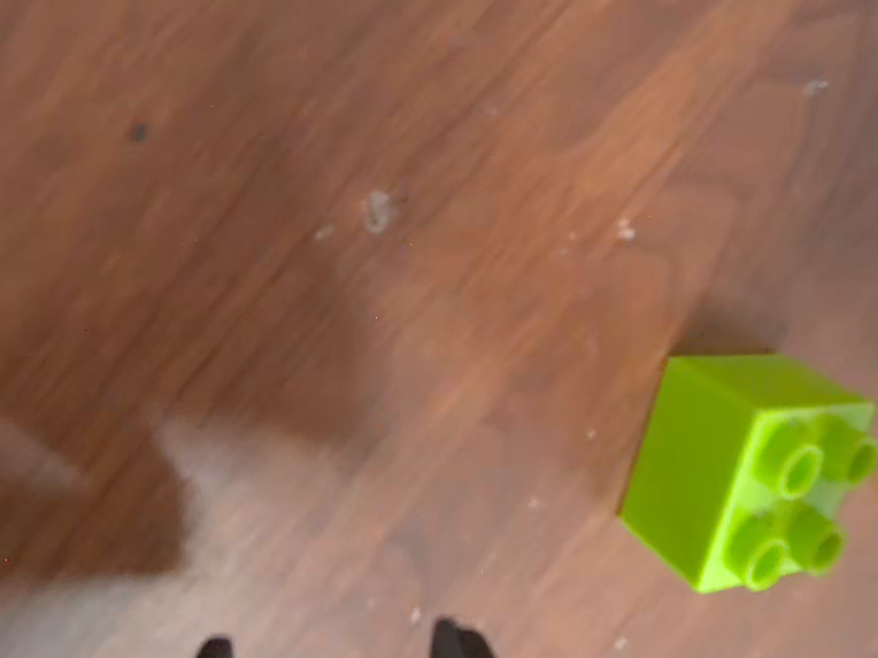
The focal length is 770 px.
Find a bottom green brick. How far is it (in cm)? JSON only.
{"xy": [760, 446], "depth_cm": 12.5}
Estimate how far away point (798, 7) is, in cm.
12.5
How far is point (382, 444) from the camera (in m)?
0.115
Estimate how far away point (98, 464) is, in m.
0.096
